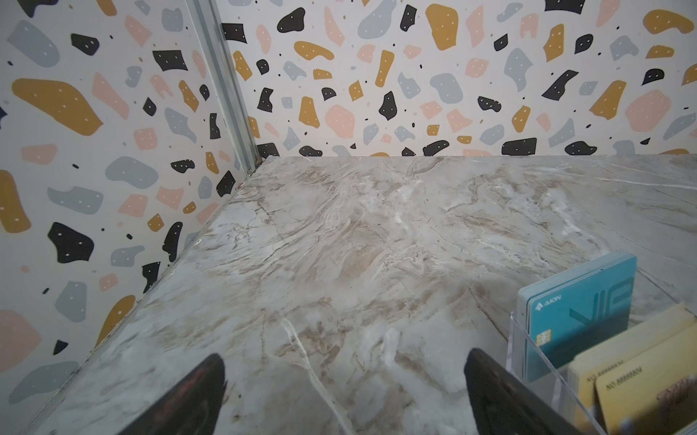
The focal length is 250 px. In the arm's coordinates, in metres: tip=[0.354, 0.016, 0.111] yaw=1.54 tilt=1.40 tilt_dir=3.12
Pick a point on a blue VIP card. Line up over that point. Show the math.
Blue VIP card: at (579, 311)
Going straight down, the gripper lands: below the image
Offset right in the image ≈ 0.139 m
Offset up in the image ≈ 0.042 m
Image right, in the arm's axes = (cos(yaw), sin(yaw)) = (cos(1.54), sin(1.54)) = (0.031, 1.000)
Image up, in the arm's axes = (-sin(yaw), cos(yaw)) = (-1.000, 0.031)
Move = offset right · image right + offset up · image up = 0.139 · (0.031, 1.000) + 0.042 · (-1.000, 0.031) = (-0.038, 0.140) m
New position = tip + move = (0.354, 0.016) + (-0.038, 0.140) = (0.316, 0.156) m
Distance to move = √((-0.038)² + 0.140²) = 0.145 m
Lined up before moving (within 0.02 m)? 0.145 ≥ 0.02, so no
